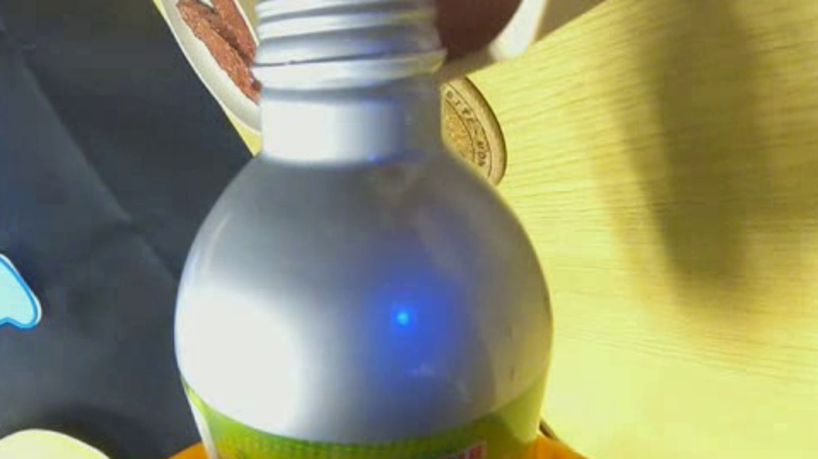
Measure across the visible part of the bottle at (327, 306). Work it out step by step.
Real size ~ 5.9 cm
Endpoints: (178, 306), (549, 306)
Size in pixels = 549 - 178 = 371 px
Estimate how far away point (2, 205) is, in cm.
55.9
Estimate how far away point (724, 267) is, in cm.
20.4
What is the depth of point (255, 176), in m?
0.09
